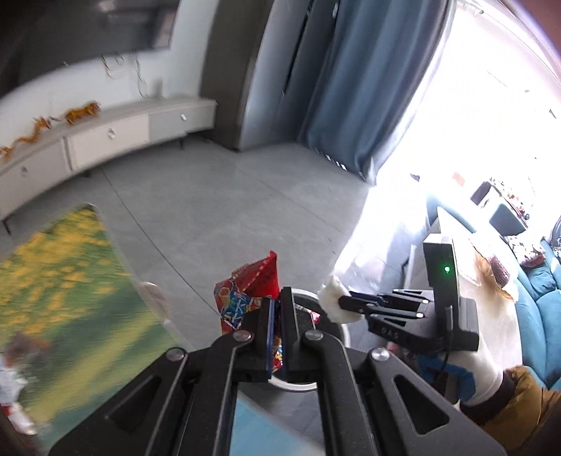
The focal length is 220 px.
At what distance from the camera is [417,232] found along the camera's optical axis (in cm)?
153.9

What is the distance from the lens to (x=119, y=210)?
34.95 inches

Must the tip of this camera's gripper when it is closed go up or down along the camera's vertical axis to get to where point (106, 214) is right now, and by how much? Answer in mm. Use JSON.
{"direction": "up", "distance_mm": 147}

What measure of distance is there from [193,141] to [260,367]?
194.1 cm

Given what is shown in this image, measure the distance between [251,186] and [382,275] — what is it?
937mm

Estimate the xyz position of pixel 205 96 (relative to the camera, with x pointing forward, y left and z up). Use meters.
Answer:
(1.501, 0.615, 1.198)

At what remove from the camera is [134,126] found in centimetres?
101.9

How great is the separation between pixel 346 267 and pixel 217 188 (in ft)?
2.776

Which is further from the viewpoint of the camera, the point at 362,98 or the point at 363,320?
the point at 362,98

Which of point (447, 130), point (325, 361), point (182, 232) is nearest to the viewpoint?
point (325, 361)

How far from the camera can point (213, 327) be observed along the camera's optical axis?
0.655 m

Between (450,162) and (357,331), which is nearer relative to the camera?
(357,331)

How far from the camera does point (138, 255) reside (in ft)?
2.486

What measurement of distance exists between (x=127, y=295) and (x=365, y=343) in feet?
2.731

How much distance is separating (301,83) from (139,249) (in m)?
1.824

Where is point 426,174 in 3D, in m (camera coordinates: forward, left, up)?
(1.918, -1.674, 0.687)

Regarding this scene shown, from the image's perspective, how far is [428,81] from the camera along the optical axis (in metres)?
1.235

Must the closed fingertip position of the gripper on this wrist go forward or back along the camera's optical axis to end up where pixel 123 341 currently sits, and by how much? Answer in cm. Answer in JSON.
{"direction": "forward", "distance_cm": 3.3}

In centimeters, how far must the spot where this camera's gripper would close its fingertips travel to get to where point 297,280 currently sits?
78.3

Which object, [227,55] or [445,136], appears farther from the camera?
[445,136]

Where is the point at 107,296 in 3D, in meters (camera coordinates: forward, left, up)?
(0.187, 0.199, -0.071)

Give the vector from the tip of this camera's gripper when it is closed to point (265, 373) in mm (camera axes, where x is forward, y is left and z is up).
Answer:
(-64, 4, -14)

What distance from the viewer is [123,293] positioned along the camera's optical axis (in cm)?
20.1

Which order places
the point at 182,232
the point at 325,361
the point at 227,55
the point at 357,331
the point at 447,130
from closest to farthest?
the point at 325,361
the point at 357,331
the point at 182,232
the point at 227,55
the point at 447,130

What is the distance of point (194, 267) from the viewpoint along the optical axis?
0.805 metres

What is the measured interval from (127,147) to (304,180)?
4.243 feet

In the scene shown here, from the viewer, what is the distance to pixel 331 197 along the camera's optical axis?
4.882 ft
